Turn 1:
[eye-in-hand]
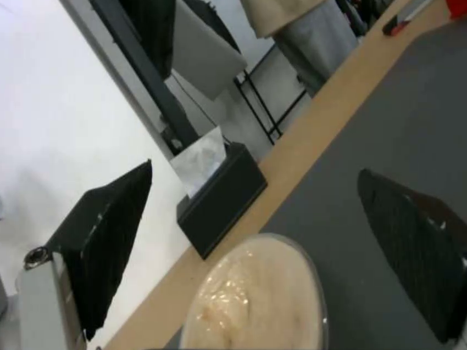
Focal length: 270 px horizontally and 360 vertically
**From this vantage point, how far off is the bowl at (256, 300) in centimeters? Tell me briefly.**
The depth is 31.8 cm.

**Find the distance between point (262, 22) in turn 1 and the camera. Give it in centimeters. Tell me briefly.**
That's 123.7 cm.

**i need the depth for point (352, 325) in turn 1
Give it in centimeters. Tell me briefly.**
Approximately 24.8 cm.

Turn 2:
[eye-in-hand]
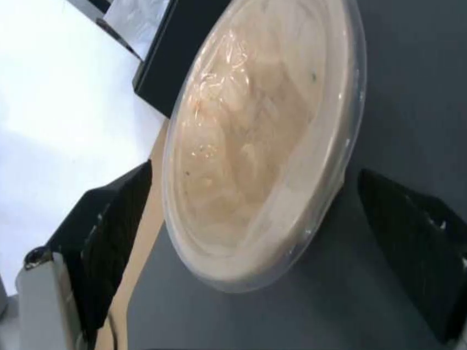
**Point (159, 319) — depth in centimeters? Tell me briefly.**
I'd estimate 29.1 cm.

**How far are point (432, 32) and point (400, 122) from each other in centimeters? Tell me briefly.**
Best guess: 4.4 cm.

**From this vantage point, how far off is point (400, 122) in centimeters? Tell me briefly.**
It's 14.6 cm away.

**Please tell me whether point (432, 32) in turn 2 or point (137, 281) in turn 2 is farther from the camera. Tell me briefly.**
Farther: point (137, 281) in turn 2

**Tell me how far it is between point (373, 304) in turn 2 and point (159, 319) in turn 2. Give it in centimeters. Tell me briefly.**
Around 23.3 cm, point to point.

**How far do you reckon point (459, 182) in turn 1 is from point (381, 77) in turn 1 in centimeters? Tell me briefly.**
Approximately 32.9 cm.

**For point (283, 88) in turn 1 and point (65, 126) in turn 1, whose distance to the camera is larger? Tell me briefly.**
The farther one is point (283, 88) in turn 1.

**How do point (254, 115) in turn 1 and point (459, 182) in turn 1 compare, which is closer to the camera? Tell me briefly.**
Point (459, 182) in turn 1.

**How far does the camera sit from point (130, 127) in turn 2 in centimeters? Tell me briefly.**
Approximately 60.4 cm.

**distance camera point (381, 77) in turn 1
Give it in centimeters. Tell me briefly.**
Roughly 54.4 cm.

